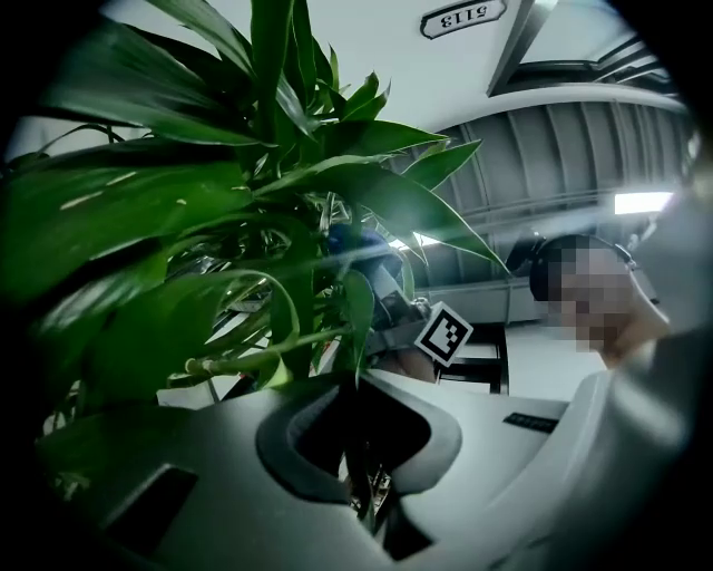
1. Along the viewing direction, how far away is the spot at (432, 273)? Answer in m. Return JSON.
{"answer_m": 2.23}
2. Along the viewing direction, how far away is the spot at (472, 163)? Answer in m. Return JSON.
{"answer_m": 1.29}
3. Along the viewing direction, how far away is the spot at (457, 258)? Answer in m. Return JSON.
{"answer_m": 1.94}
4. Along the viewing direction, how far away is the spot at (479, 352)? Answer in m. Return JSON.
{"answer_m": 2.04}
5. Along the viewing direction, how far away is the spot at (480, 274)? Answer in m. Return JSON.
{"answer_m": 1.88}
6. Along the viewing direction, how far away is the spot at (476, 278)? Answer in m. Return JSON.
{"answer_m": 1.94}
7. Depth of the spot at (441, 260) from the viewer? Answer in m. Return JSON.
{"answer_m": 2.06}
